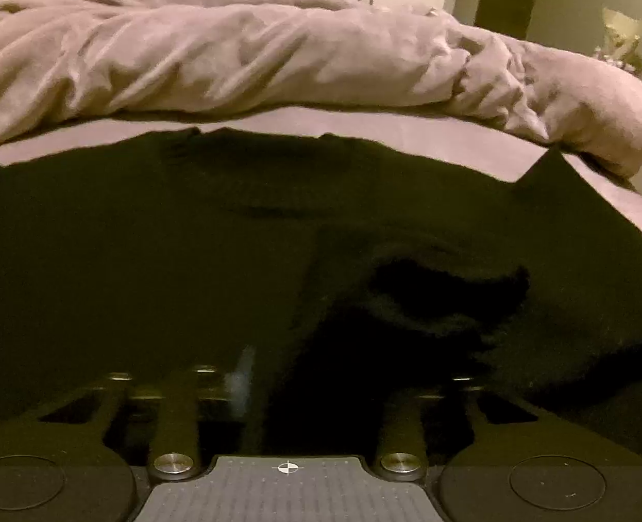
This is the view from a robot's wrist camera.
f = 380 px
I'm checking: pixel <165, 253> further than 350 millimeters from the camera? Return a boolean.
=> false
Locate the garment and estimate the distance from the camera (mm).
=> <182, 253>, 206 millimeters
Less than 100 millimeters between the lens and pixel <351, 198>? Return a boolean.
=> false
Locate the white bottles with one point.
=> I don't see the white bottles anywhere in the frame.
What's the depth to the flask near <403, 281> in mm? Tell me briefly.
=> This photo doesn't show any flask.
